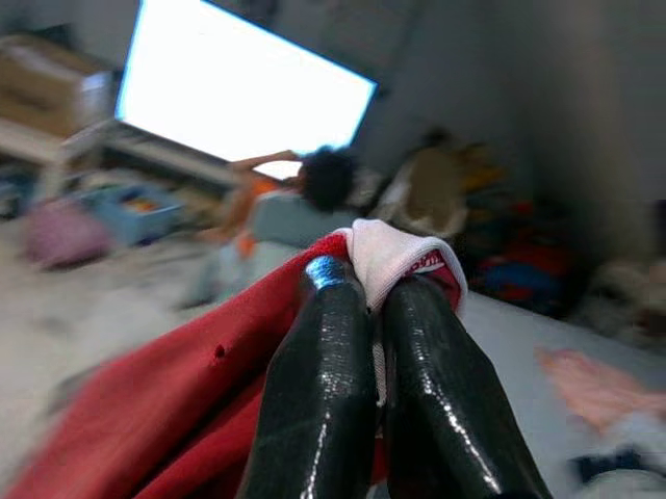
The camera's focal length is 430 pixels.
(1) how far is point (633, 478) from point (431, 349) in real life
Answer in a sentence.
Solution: From point (431, 349) to point (633, 478) it is 0.511 m.
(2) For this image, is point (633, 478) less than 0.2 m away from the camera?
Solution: No.
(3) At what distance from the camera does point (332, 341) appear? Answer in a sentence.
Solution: Looking through the camera, point (332, 341) is about 0.063 m away.
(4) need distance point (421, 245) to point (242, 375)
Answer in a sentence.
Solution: From point (421, 245) to point (242, 375) it is 0.052 m.
